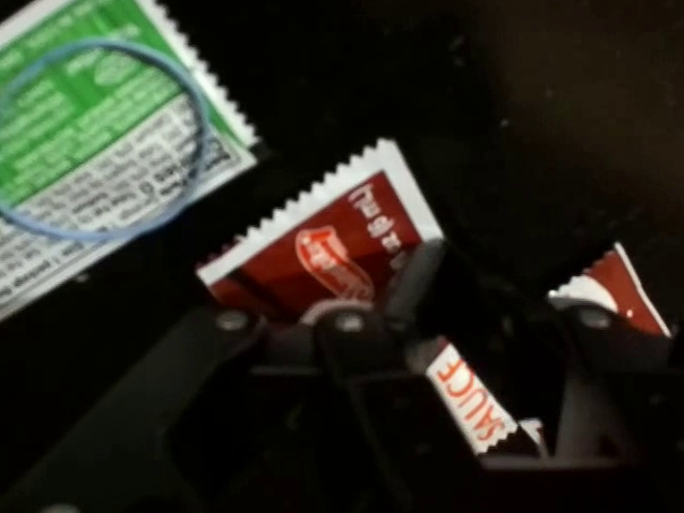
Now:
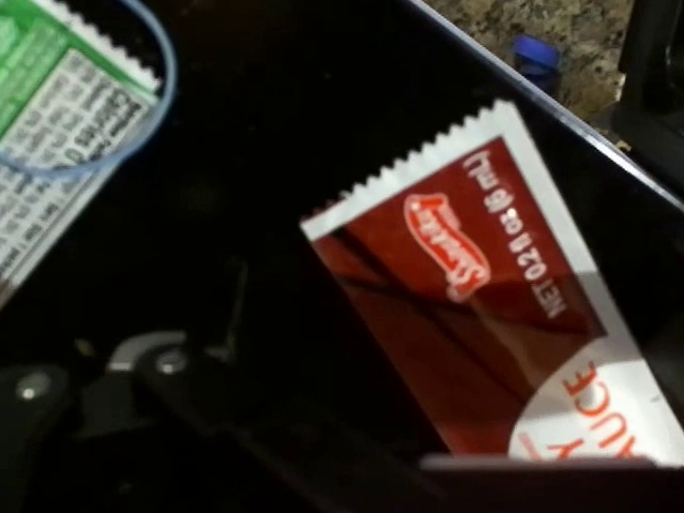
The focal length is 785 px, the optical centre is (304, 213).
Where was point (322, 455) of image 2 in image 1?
on the gripper
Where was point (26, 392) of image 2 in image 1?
on the gripper
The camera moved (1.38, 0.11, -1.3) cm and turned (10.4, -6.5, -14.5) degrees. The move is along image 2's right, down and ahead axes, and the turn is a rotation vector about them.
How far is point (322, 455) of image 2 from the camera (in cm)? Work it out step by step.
In image 1: it moves with the camera, so can't triangulate
Depth ≈ 8.9 cm
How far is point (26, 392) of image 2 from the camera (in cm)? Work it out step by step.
In image 1: it moves with the camera, so can't triangulate
Depth ≈ 10.6 cm
